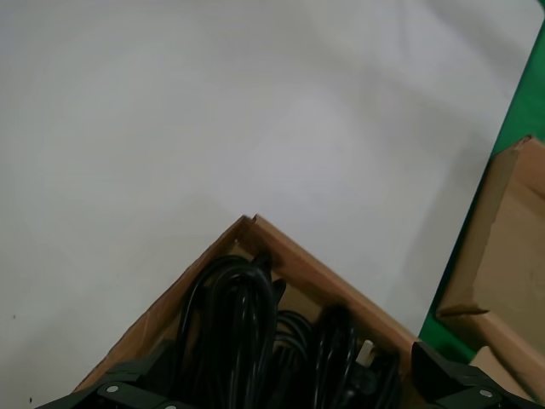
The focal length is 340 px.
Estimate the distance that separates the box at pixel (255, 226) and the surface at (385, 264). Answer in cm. 14.4 cm
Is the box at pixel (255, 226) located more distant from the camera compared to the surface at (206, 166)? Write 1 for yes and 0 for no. 0
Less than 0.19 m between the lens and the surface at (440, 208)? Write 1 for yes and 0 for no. 0
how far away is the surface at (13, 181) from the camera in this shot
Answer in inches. 9.7 in
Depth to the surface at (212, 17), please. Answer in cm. 36.9 cm
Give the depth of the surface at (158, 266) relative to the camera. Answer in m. 0.255 m
